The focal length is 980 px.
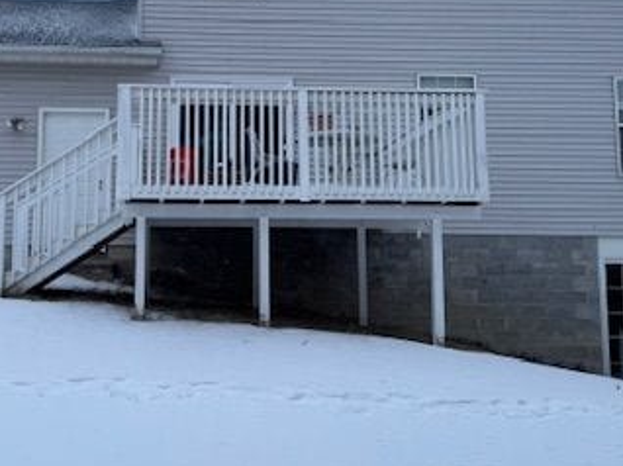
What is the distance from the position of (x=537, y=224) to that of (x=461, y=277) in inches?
50.3

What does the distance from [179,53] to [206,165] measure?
3524 mm

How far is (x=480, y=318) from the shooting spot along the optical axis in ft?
44.0

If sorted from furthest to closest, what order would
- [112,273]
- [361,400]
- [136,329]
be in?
[112,273] > [136,329] > [361,400]

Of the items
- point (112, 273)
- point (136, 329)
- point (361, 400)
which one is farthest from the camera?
point (112, 273)

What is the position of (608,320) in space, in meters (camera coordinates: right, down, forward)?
(4.00, 1.16, 13.78)

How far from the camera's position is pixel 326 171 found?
10.3 metres

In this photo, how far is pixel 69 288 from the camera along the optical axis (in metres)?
11.9

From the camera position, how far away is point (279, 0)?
13.3 meters

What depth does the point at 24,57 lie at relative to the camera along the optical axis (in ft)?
41.4

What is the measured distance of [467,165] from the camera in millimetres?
10533

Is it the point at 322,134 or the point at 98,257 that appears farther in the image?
the point at 98,257

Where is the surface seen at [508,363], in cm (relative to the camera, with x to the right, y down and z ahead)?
(199, 131, 1031)

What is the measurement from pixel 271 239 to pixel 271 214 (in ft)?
9.32

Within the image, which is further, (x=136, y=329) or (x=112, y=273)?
(x=112, y=273)

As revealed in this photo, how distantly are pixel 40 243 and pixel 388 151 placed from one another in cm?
396

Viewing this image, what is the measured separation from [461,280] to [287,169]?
412 cm

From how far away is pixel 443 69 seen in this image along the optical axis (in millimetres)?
13532

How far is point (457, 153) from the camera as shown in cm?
1053

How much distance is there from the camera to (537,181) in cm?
1358

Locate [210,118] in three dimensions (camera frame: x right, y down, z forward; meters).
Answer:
(-1.05, -1.19, 10.15)

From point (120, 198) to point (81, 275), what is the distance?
9.87 ft

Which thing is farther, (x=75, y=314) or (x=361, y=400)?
(x=75, y=314)
